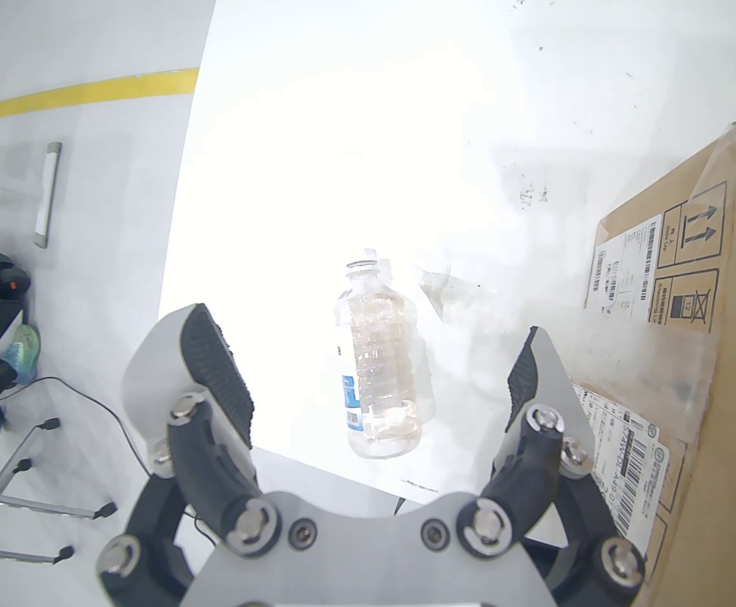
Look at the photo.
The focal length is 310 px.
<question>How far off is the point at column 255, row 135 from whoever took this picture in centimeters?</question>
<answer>around 36.3 cm</answer>
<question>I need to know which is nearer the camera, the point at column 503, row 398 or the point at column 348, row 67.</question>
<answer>the point at column 503, row 398</answer>
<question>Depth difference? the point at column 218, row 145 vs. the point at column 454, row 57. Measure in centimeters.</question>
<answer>around 7.5 cm</answer>
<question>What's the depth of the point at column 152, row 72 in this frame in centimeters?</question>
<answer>around 119.6 cm</answer>
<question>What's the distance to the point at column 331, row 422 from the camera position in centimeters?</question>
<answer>around 33.0 cm</answer>
